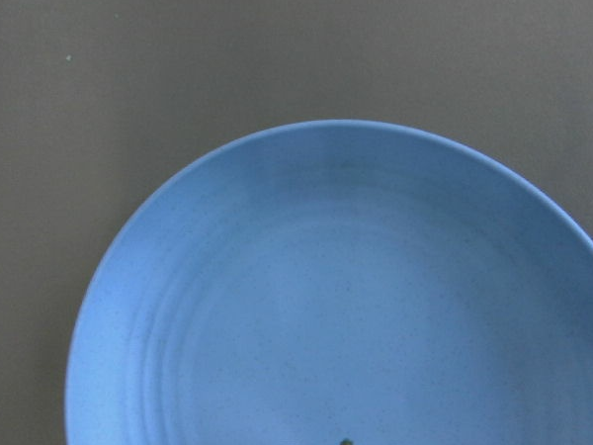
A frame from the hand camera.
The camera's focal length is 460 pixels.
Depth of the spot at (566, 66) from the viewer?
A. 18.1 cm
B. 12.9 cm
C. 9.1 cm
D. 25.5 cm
A. 18.1 cm
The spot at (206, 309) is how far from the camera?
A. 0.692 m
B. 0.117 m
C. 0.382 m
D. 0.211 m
D. 0.211 m
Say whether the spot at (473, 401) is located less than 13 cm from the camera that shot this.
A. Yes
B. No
B. No
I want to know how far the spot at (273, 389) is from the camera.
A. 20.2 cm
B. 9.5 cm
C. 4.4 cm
A. 20.2 cm
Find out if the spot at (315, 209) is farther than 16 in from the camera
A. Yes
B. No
B. No
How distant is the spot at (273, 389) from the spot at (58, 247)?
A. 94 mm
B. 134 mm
B. 134 mm
